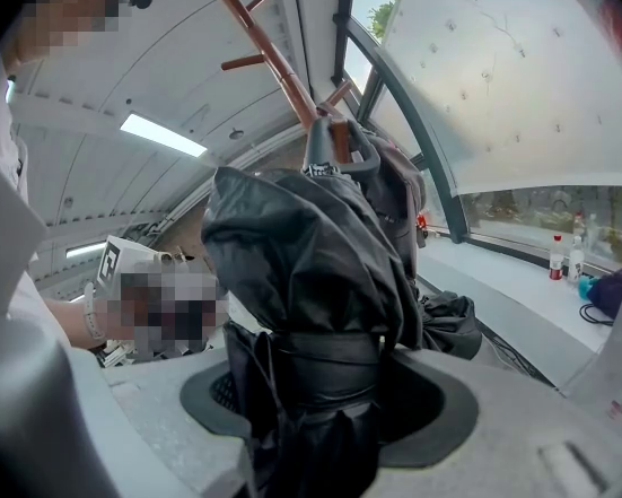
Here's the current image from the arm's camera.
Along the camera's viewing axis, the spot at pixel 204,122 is 186 cm out.
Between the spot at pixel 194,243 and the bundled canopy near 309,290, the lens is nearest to the bundled canopy near 309,290.
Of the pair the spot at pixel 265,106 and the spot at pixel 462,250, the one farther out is the spot at pixel 265,106.
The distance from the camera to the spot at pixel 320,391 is 7 cm.
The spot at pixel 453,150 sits 82 cm from the camera.
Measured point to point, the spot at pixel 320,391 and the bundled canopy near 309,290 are 5 cm apart.
